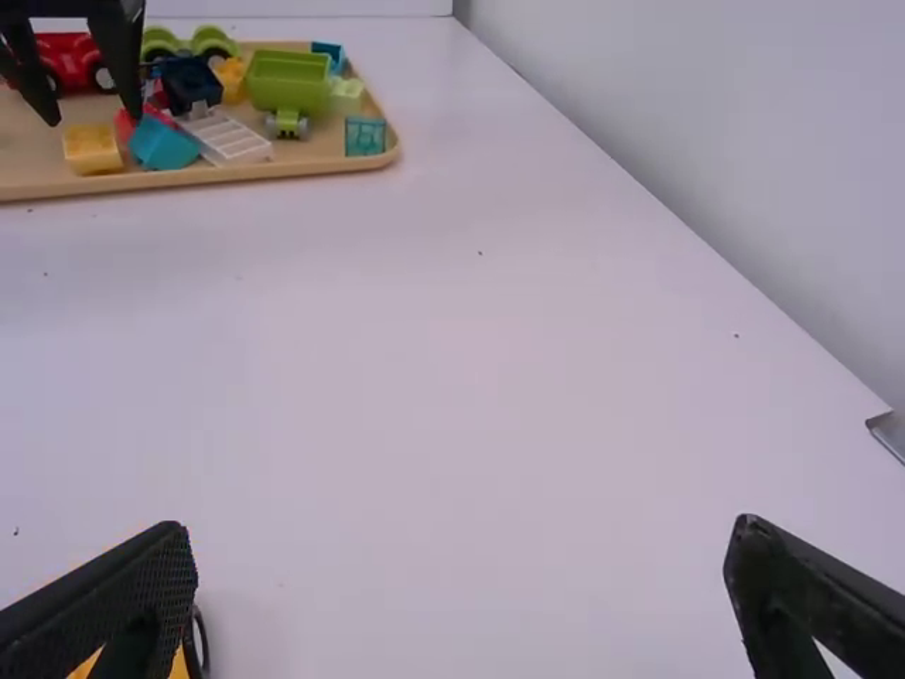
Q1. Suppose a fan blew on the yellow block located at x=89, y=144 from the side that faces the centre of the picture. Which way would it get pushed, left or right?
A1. Left

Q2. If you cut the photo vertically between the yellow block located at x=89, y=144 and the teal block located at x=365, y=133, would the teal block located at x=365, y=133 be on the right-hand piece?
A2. Yes

